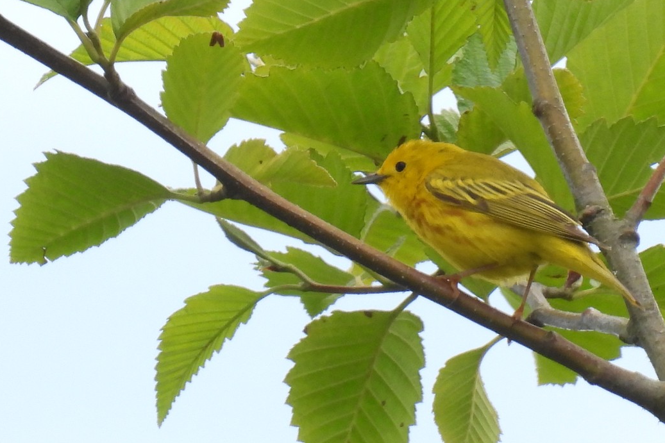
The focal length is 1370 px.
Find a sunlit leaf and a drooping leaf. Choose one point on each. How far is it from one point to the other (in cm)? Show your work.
Sunlit leaf: pixel (332, 108), depth ≈ 53.9 cm
Drooping leaf: pixel (151, 39), depth ≈ 54.6 cm
Difference in the image plane ≈ 7.7 cm
Depth difference = 54.6 - 53.9 = 0.7 cm
Total distance = sqrt(difference in the image plane^2 + depth difference^2) = sqrt(7.7^2 + 0.7^2) = 7.7 cm
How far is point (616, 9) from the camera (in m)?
0.565
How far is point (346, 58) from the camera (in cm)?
52.8
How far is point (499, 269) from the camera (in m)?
0.616
